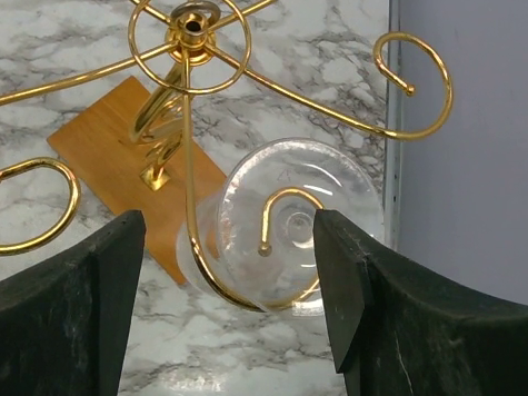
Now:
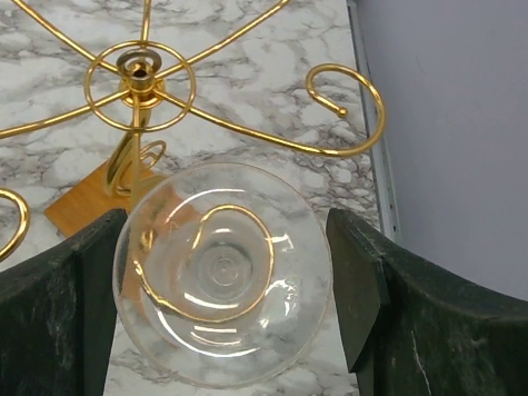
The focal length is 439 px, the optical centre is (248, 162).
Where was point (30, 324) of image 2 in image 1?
on the gripper
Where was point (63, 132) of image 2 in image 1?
[72, 53]
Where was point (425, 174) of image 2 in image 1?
[438, 152]
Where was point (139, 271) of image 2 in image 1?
moved
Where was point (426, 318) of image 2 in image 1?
on the gripper
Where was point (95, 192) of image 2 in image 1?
[101, 123]
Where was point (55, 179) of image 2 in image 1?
[58, 102]
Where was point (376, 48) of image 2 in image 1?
[412, 7]
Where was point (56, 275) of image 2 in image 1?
on the gripper
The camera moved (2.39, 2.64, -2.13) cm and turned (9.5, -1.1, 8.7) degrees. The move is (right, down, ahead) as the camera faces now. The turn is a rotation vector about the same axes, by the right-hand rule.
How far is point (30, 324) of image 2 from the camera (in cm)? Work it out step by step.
Same point in image 1: it moves with the camera, so can't triangulate
Depth ≈ 7.6 cm
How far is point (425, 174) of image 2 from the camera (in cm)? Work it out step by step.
Same point in image 1: (438, 152)
Lens distortion: small
With the camera's turn undone = (438, 152) rotated by (-9.5, 1.1, -8.7) degrees = (451, 195)
Parallax in x = 451 − 425 = 26 px
Pixels from centre = 451 − 248 = 203 px
Depth = (focal length × move right − pixels from centre × move ahead) / parallax = (439 × 2.39 − 203 × (-2.13)) / 26 = (1049.21 − (-432.39)) / 26 = 1481.6 / 26 = 57.0 cm
